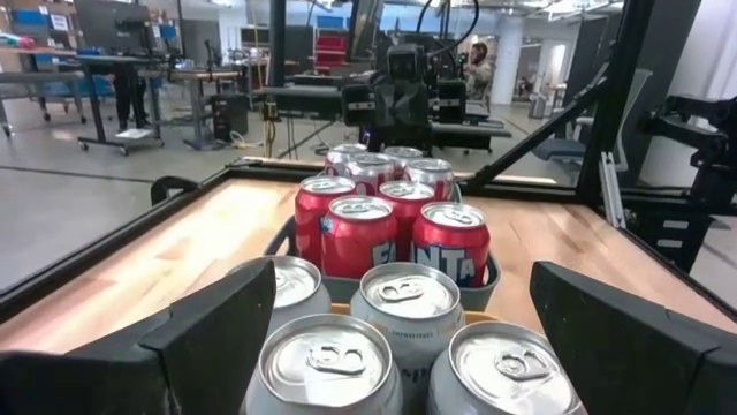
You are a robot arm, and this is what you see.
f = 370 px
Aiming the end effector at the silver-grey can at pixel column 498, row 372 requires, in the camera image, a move down.
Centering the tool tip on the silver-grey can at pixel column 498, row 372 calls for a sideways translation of 0.045 m right.
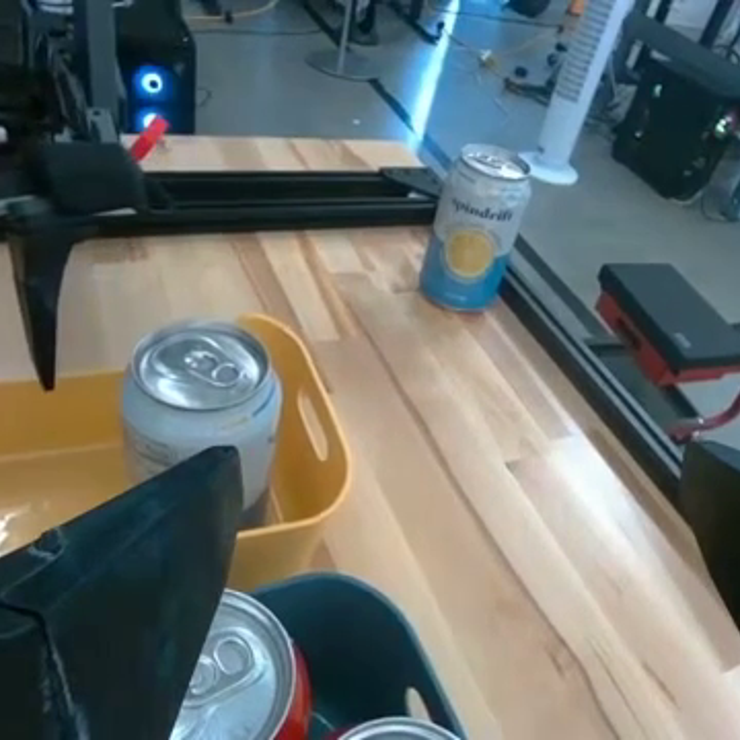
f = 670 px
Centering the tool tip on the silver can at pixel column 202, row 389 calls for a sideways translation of 0.094 m left.
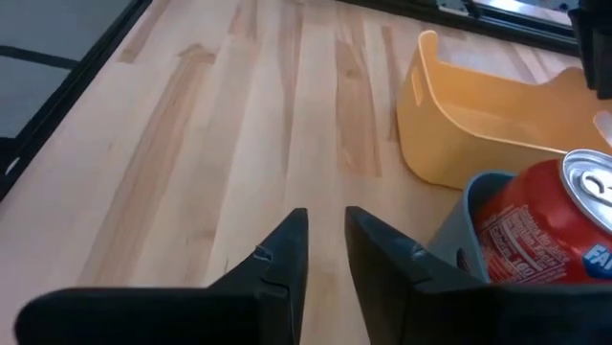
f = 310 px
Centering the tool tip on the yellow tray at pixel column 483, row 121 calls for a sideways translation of 0.193 m right.
